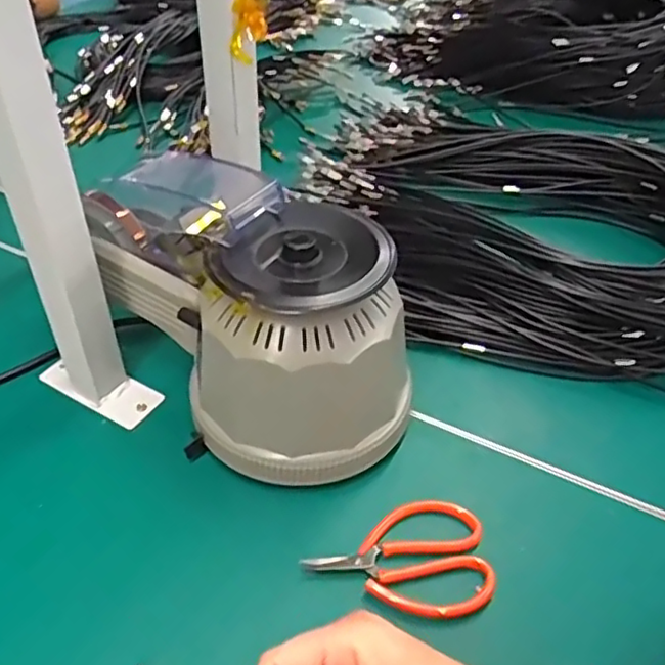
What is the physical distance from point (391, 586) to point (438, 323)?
0.240 meters

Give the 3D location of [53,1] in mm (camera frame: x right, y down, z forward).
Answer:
(-514, -610, 1188)

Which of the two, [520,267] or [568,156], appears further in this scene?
[568,156]

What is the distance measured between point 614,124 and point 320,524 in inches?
29.14

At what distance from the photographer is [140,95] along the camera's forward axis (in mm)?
911

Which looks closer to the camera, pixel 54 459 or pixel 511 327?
pixel 54 459

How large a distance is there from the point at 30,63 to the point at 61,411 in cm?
25.8

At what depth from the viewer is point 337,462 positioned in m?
0.432

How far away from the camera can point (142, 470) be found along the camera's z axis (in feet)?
1.493

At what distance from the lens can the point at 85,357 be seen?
0.460 metres

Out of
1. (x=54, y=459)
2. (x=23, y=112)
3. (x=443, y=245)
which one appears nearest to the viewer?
(x=23, y=112)

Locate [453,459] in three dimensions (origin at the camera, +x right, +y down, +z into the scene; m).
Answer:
(0.088, 0.092, 0.467)

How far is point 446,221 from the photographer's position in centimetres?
61.7

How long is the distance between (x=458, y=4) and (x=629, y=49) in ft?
1.491

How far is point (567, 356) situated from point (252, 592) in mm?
308

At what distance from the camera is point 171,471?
0.451 meters

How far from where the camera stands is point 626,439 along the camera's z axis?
51.4cm

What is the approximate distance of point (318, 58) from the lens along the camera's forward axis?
1008 millimetres

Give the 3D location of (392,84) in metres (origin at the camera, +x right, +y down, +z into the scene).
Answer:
(0.094, -0.391, 1.017)

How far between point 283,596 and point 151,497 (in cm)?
11.3

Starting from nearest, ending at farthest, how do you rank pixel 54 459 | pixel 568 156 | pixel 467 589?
pixel 467 589 < pixel 54 459 < pixel 568 156

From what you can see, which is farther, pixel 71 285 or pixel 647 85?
pixel 647 85

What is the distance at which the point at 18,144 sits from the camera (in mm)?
352
